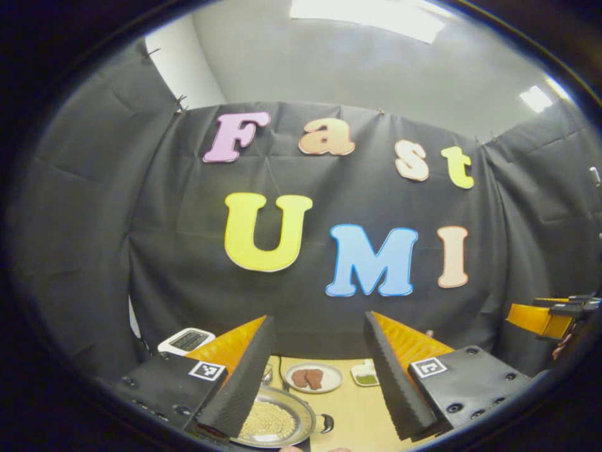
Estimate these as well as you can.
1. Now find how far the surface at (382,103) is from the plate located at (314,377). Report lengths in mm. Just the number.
3227
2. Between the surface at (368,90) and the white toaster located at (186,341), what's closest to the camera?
white toaster located at (186,341)
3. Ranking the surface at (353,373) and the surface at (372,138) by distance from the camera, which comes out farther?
surface at (372,138)
